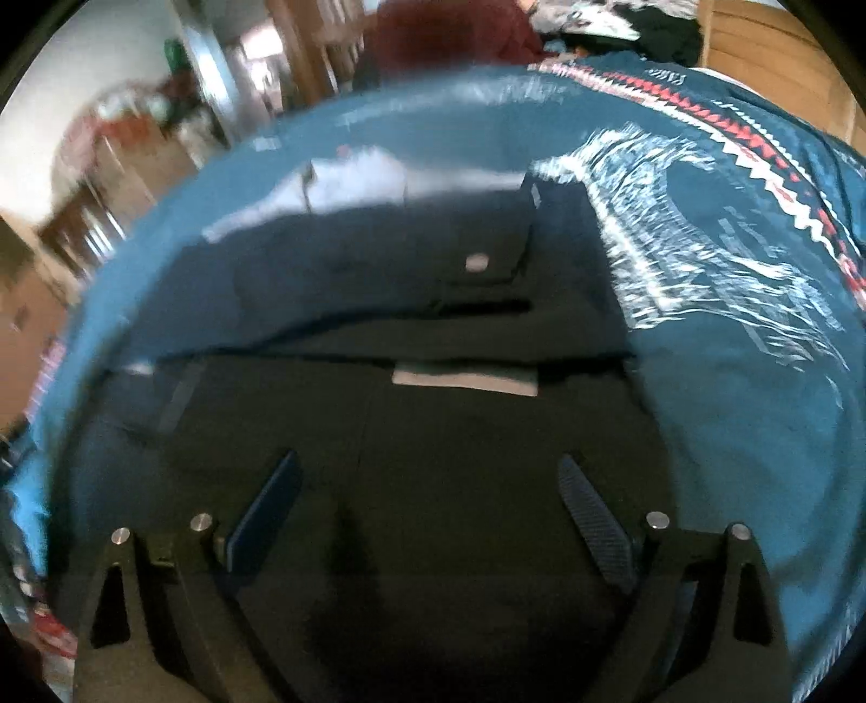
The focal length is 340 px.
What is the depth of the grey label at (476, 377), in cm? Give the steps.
Actual size ≈ 7.7 cm
Endpoints: (393, 369), (538, 383)
Apparent size = √((538 - 393)² + (383 - 369)²) = 146 px
Depth = focal length × actual size / apparent size = 340 × 7.7 / 146 = 17.9 cm
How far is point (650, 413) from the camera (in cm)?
13.8
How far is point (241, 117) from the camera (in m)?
1.53
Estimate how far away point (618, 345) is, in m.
0.16
